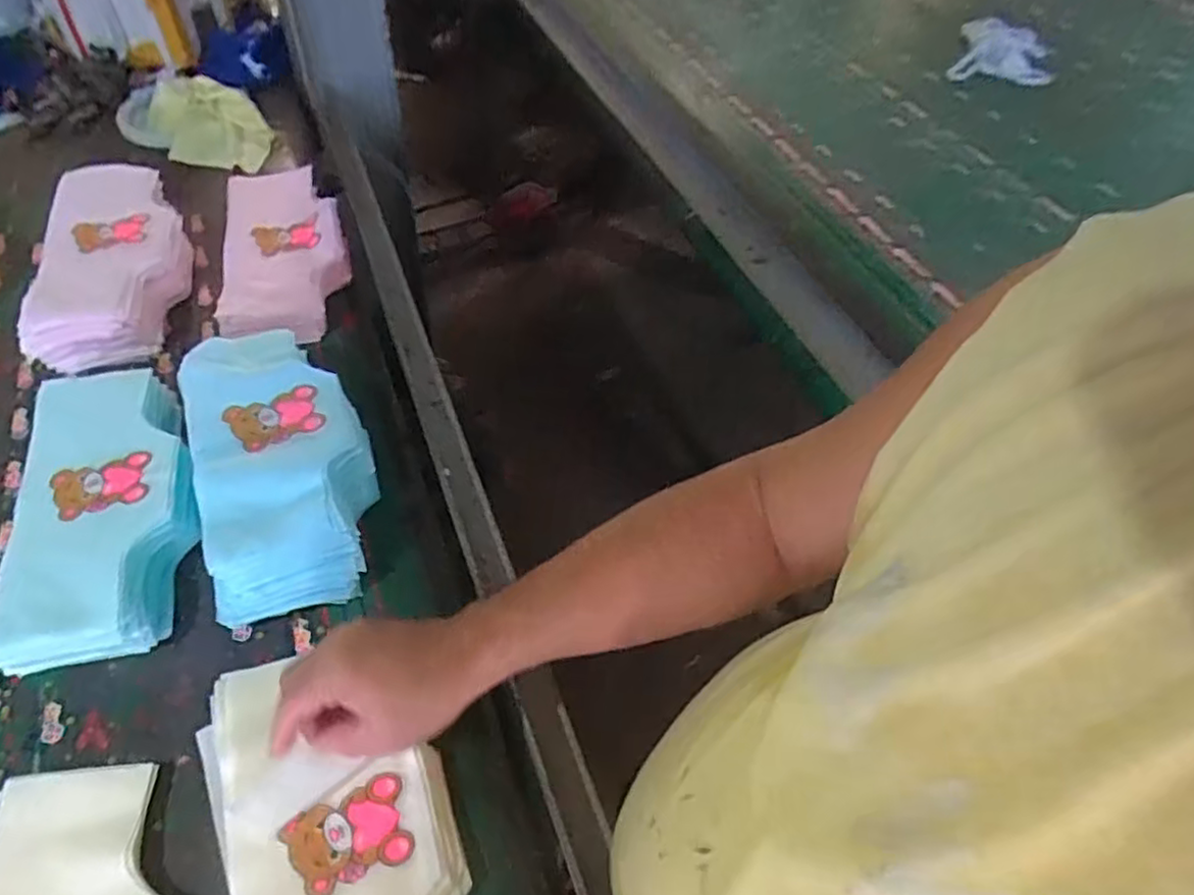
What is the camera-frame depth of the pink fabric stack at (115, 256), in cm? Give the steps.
Edge pixels: (104, 164), (104, 367)
Physical size parallel to the image plane ≈ 24.3 cm
Apparent size = 367 - 164 = 203 px
Focal length ≈ 680 px
Depth = focal length * physical size / apparent size = 680 * 24.3 / 203 = 81.4 cm
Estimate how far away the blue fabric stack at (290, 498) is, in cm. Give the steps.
Edge pixels: (264, 331), (304, 609)
Physical size parallel to the image plane ≈ 26.2 cm
Apparent size = sqrt((304 - 264)^2 + (609 - 331)^2) = 281 px
Depth = focal length * physical size / apparent size = 680 * 26.2 / 281 = 63.4 cm
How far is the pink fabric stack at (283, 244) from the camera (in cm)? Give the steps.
Edge pixels: (299, 166), (299, 344)
Physical size parallel to the image plane ≈ 21.9 cm
Apparent size = 344 - 166 = 178 px
Depth = focal length * physical size / apparent size = 680 * 21.9 / 178 = 83.7 cm
